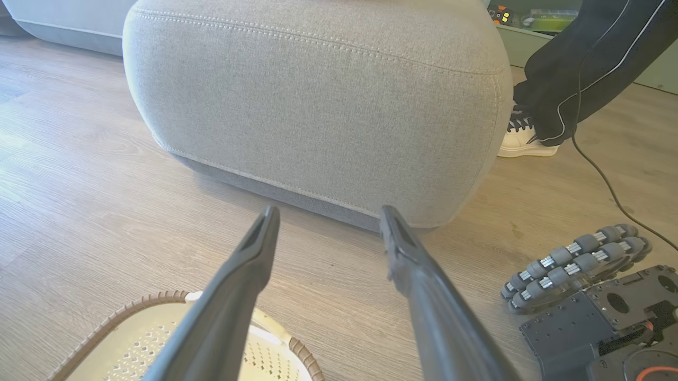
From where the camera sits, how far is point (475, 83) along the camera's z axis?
272 mm

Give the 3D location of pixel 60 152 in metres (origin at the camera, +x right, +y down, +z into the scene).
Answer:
(-0.666, -0.076, 0.594)

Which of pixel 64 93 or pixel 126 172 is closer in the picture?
pixel 126 172

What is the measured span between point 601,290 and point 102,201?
816 millimetres

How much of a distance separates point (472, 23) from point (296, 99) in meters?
0.242

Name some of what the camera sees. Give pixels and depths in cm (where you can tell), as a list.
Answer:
- thin cable (598, 169)
- basket (137, 304): 24.5 cm
- seat (318, 105): 31.0 cm

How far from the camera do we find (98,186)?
535mm

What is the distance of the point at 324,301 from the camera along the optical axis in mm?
417

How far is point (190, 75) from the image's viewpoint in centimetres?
34.3

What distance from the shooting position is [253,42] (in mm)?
301

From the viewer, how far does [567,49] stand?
23.14 inches

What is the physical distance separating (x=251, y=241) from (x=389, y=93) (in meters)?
0.244

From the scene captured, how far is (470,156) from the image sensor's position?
0.307 m

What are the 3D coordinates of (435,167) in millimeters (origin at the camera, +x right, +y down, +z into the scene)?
(120, -19, 315)

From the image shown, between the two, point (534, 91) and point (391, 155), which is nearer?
point (391, 155)

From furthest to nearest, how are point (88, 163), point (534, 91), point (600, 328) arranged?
point (534, 91)
point (88, 163)
point (600, 328)

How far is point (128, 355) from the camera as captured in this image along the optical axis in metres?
0.254

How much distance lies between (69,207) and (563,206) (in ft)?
3.688
